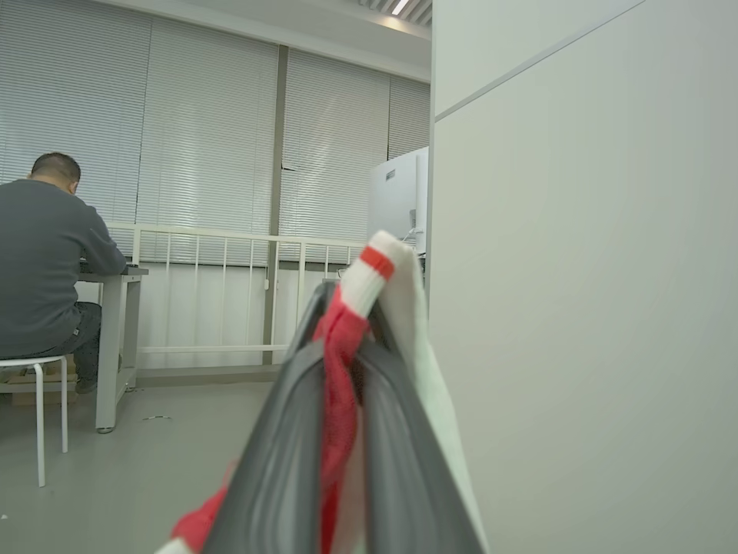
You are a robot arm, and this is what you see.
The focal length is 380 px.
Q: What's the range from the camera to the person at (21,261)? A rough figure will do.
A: 1.2 metres.
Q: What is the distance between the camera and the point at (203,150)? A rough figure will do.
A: 2.4 metres.
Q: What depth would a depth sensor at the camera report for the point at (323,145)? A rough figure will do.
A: 2.7 metres.
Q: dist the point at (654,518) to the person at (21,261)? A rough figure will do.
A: 1.7 metres.
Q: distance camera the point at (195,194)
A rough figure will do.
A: 2.4 metres.
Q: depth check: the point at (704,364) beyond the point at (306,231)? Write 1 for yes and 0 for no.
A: 0
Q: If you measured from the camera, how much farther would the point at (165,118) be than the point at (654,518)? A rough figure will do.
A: 1.9 metres.
